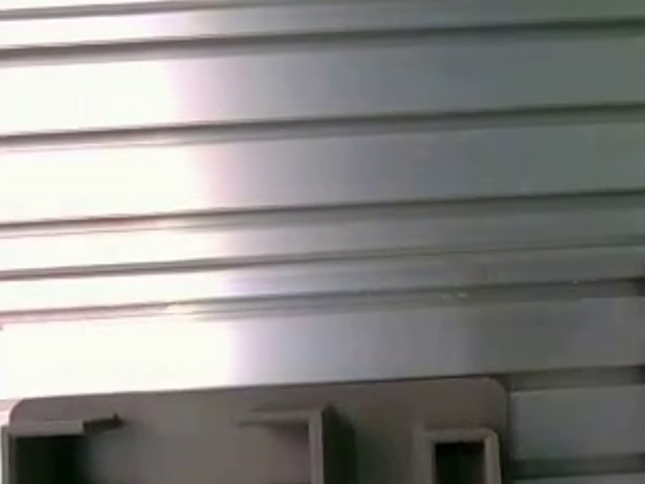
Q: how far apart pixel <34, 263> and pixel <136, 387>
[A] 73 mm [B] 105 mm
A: [A]
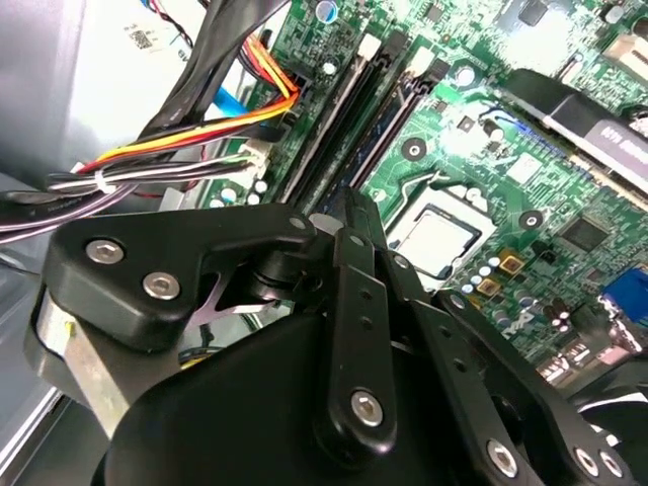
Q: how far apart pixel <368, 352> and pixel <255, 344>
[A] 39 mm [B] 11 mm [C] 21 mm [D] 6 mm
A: [C]
